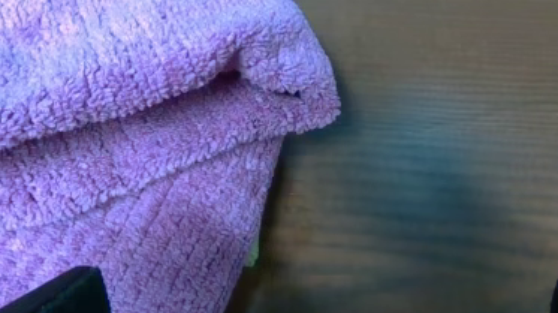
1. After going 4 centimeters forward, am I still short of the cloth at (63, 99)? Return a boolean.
True
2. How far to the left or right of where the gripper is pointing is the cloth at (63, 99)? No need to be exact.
8 centimeters left or so.
